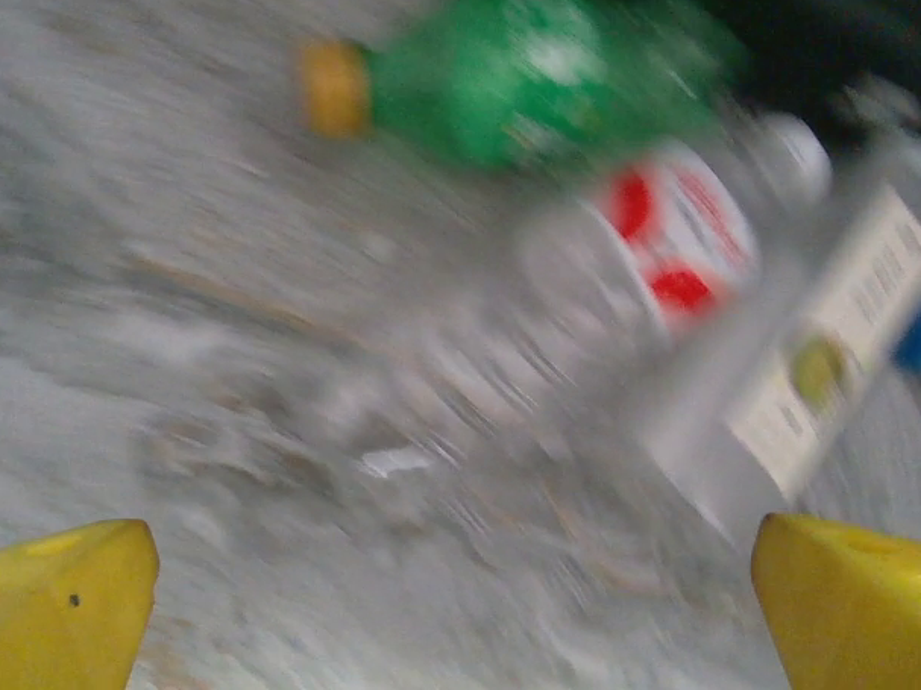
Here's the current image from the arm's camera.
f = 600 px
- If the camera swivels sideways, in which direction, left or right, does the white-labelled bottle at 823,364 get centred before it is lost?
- Right.
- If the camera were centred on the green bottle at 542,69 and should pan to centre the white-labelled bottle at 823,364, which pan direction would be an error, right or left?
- Left.
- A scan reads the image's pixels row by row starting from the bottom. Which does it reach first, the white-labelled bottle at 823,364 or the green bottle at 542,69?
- The white-labelled bottle.
